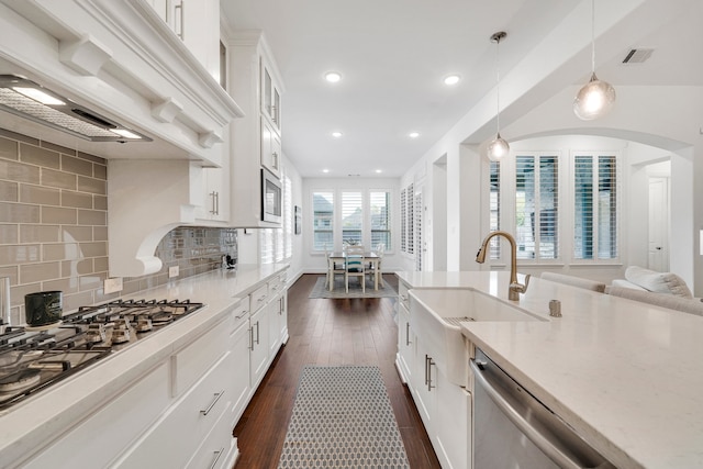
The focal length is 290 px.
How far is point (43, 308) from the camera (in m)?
0.983
